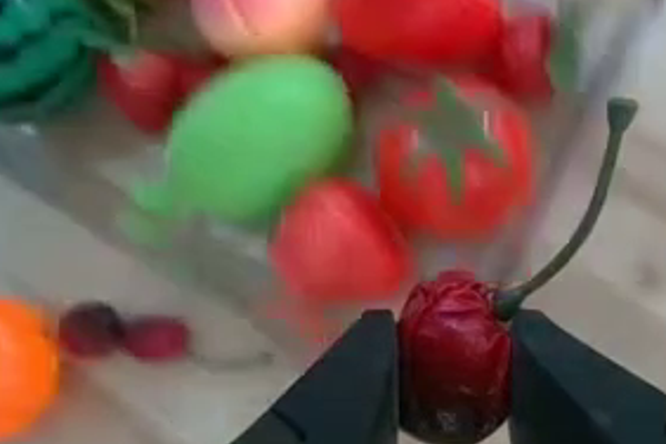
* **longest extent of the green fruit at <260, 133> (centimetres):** 8
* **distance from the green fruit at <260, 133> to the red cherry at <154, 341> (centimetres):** 9
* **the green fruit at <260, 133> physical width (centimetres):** 5
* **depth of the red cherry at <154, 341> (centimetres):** 28
